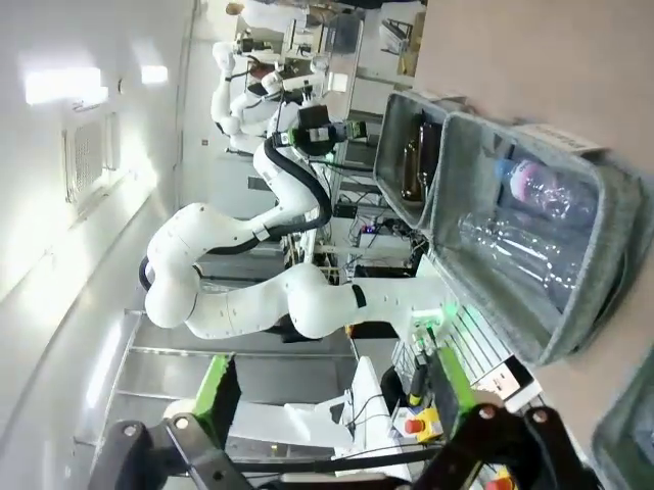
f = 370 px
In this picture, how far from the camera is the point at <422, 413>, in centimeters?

86

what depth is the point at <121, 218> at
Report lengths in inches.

136

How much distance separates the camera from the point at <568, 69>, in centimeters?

36

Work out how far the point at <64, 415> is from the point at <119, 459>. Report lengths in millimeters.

3272

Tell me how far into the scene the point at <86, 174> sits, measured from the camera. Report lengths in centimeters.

258

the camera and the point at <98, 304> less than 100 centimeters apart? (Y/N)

N

